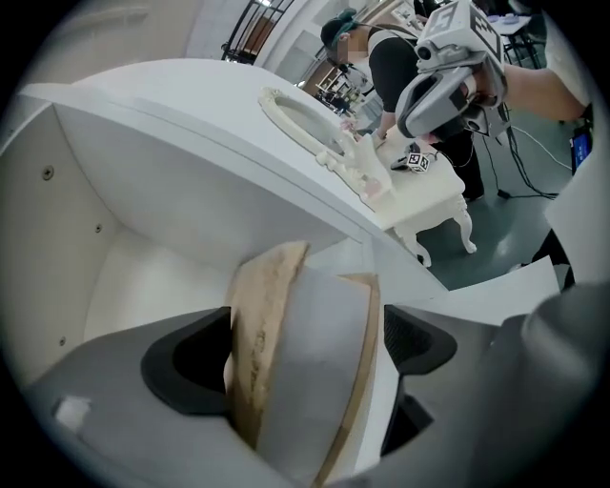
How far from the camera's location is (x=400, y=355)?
0.205 ft

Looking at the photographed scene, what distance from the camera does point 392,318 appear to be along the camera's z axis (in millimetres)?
77

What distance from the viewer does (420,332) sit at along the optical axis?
51mm

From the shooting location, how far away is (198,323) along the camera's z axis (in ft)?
0.180

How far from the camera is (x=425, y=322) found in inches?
2.12

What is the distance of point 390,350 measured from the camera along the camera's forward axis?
75 mm

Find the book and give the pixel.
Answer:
(311, 333)
